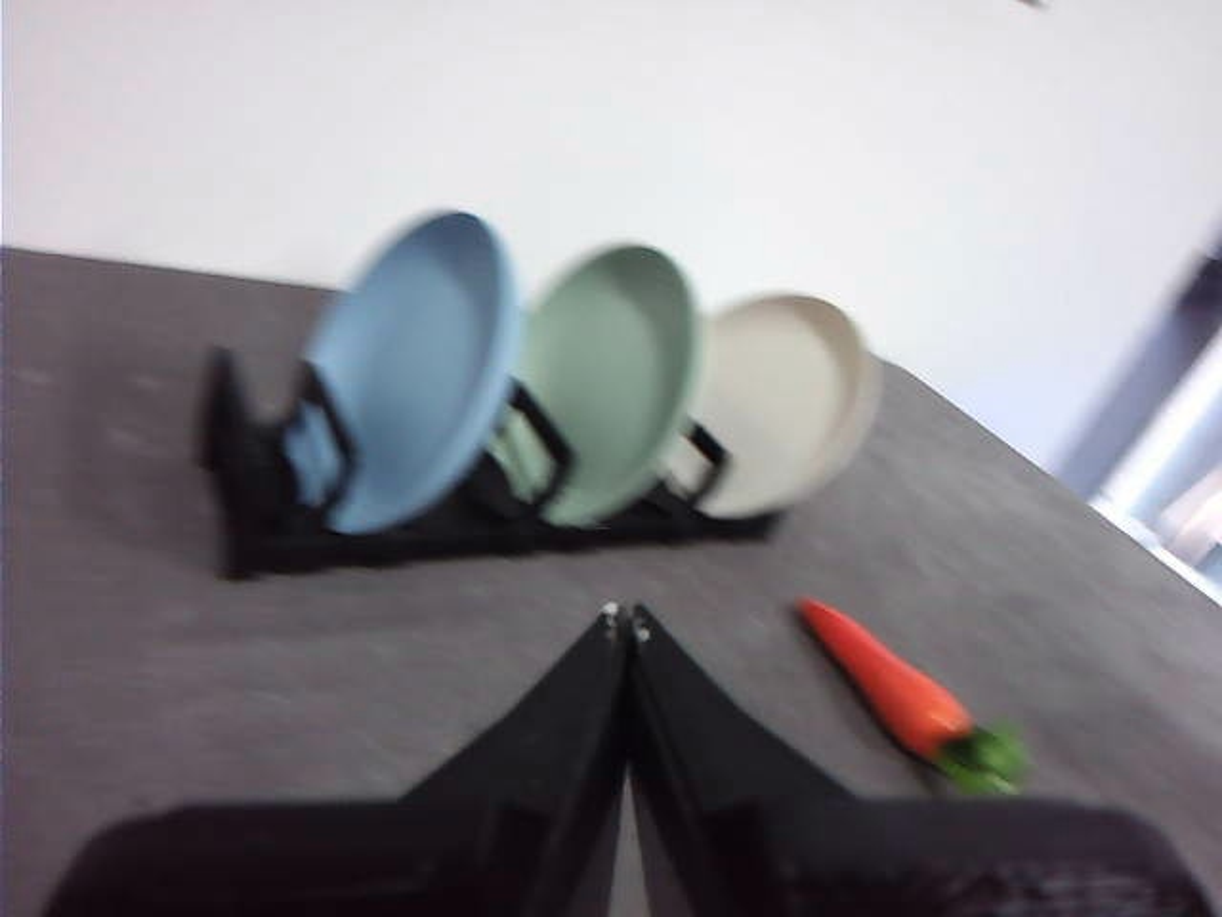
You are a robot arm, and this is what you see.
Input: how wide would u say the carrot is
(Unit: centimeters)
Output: 4.4
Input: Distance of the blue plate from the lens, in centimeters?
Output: 53.6
